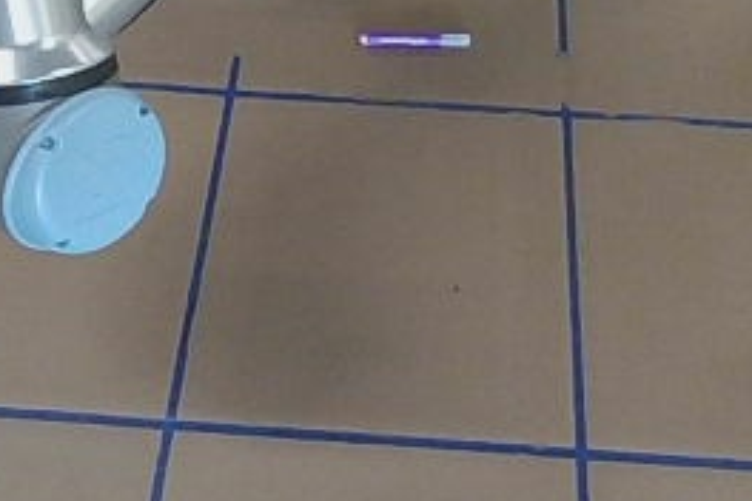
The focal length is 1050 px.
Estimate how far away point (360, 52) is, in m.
1.29
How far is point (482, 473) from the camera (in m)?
1.00
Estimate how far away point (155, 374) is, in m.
1.05
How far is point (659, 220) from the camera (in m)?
1.15
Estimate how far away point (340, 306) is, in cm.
109.4
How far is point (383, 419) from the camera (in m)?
1.02
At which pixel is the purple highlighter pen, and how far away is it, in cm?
(374, 38), 129.5 cm
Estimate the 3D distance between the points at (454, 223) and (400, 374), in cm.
18.5
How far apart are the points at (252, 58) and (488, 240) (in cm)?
37.3
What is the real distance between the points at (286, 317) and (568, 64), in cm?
47.0
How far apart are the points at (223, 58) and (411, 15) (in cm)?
24.2
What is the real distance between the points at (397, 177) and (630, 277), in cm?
27.6
